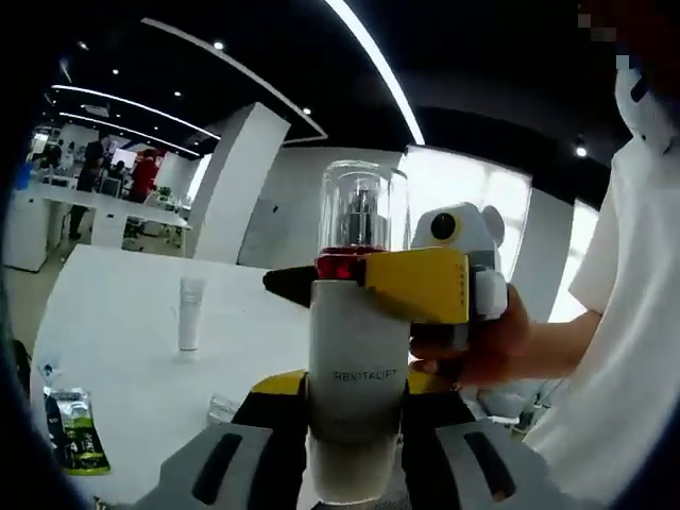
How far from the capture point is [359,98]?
2.191 m

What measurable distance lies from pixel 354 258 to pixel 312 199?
3276 mm

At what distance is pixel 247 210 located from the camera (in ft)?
9.020

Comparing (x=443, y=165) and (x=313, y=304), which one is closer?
(x=313, y=304)

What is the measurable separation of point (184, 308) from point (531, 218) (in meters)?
2.980

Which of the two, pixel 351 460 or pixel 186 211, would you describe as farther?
pixel 186 211

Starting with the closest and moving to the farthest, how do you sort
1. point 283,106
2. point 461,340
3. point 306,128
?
1. point 461,340
2. point 283,106
3. point 306,128

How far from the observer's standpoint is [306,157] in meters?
3.310

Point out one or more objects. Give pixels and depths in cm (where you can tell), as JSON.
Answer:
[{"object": "green sachet", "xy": [75, 430]}, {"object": "white tube", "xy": [191, 313], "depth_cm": 34.3}, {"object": "white bottle", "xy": [357, 355], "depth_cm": 7.9}, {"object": "small clear packet", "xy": [222, 409]}, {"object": "white table", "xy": [118, 351]}]

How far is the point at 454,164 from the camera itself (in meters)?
2.408

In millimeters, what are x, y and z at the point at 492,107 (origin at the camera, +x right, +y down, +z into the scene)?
(1450, -1652, 1499)

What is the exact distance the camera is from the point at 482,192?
7.353ft

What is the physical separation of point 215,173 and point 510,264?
369.7cm

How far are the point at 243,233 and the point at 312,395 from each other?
3179mm

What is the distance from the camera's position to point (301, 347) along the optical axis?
0.643m

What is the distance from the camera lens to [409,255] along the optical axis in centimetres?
7.3

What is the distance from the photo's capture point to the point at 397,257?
0.074m

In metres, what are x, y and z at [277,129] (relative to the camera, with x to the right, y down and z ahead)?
(-1.014, -1.946, 2.562)
